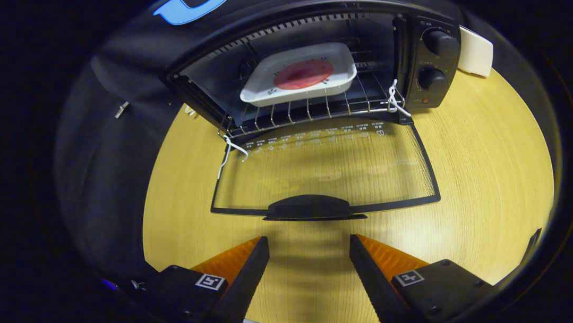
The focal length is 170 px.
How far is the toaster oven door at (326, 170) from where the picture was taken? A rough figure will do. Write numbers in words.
twenty-two centimetres

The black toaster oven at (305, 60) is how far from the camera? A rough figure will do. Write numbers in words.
twenty-one centimetres

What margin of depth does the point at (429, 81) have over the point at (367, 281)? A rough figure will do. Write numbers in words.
four centimetres

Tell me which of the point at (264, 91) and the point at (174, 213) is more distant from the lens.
the point at (174, 213)

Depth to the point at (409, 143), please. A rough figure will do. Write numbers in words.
nineteen centimetres

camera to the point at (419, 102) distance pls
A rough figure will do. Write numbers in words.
seventeen centimetres

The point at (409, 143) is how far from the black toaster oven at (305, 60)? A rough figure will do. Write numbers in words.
twenty centimetres

